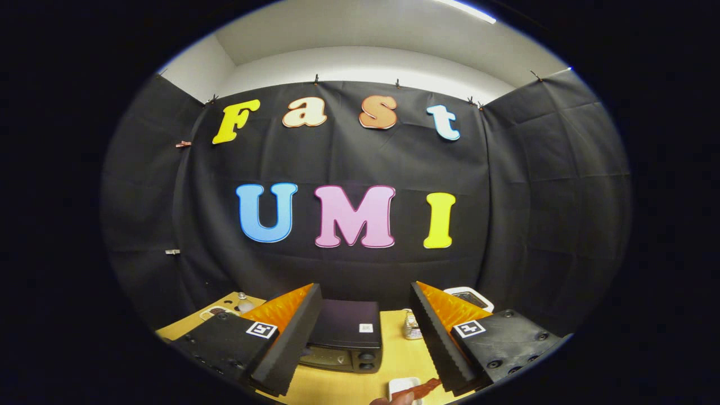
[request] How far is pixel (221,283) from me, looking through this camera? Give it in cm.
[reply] Around 71.2 centimeters.
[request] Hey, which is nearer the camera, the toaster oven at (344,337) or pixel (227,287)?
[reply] The toaster oven at (344,337).
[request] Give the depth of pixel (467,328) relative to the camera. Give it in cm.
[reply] Around 6.0 centimeters.
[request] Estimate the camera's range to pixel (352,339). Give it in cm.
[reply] Around 29.9 centimeters.
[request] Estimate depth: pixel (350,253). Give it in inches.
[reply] Around 31.5 inches.
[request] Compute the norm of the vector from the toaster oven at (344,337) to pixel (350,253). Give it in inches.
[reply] Around 19.9 inches.
